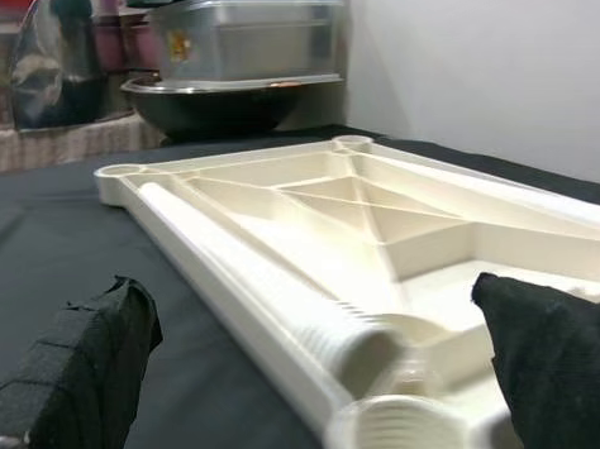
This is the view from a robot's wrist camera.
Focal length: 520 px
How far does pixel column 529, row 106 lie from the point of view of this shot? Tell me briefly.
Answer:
It's about 73.8 centimeters away.
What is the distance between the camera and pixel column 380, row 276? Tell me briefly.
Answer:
The camera is 37.9 centimeters from pixel column 380, row 276.
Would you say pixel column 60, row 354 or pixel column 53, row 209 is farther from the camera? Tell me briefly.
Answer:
That would be pixel column 53, row 209.
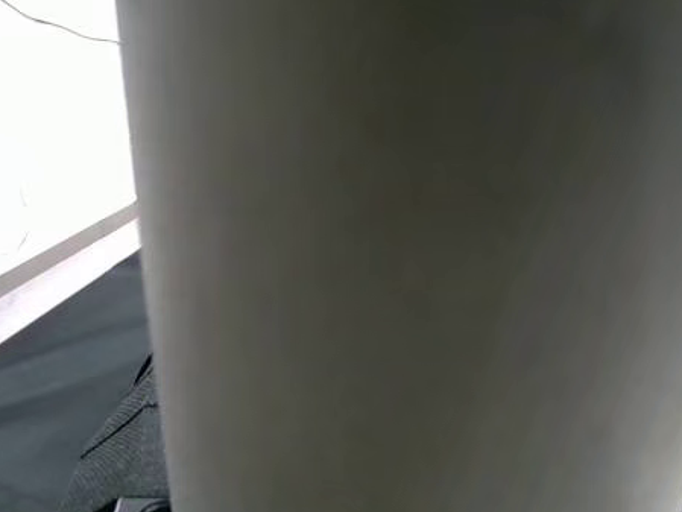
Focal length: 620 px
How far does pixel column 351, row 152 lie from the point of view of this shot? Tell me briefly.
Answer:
It's about 4.8 centimeters away.
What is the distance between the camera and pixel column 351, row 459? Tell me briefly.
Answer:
The camera is 5.5 centimeters from pixel column 351, row 459.
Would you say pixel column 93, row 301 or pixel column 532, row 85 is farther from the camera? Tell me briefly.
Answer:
That would be pixel column 93, row 301.
